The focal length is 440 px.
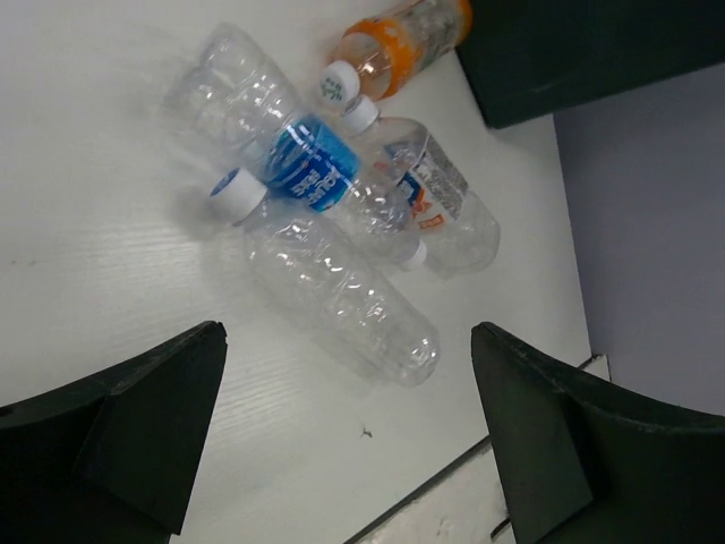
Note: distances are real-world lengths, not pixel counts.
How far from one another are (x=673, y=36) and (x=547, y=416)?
1.533 ft

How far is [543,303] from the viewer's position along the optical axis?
633 millimetres

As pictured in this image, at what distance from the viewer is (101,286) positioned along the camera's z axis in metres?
0.242

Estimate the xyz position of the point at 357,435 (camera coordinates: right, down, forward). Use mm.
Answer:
(-7, 129, 362)

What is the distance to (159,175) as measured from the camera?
0.886 ft

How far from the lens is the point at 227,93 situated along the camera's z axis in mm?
259

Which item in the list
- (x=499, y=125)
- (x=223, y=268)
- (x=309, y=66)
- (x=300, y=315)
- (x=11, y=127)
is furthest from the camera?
(x=499, y=125)

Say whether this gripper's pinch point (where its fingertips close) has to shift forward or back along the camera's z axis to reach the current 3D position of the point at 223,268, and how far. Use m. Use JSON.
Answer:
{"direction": "forward", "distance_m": 0.145}

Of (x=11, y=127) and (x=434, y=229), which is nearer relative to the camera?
(x=11, y=127)

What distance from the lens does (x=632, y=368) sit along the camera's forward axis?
750mm

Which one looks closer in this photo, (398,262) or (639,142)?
(398,262)

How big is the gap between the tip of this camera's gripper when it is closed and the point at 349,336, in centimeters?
19.1

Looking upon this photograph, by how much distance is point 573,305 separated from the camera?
715 mm

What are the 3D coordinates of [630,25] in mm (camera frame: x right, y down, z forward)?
(250, -239, 414)

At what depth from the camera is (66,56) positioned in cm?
24.1

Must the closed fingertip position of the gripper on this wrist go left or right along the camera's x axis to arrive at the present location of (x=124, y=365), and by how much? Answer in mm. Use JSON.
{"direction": "left", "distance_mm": 50}

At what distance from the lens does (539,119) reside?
69.3cm

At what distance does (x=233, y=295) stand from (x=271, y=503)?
145mm

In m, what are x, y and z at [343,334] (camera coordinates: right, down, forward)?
(-0.017, 0.043, 0.339)

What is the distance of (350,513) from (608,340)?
2.010 feet

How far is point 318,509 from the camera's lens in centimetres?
32.8

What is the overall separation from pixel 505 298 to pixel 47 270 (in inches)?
18.80

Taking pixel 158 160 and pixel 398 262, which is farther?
pixel 398 262

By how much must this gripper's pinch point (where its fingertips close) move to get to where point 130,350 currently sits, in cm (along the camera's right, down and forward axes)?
(-12.7, 2.5, 10.0)

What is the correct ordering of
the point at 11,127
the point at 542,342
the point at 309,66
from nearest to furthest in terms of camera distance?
the point at 11,127, the point at 309,66, the point at 542,342

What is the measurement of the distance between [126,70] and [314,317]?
19.9 cm

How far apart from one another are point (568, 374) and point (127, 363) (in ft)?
0.327
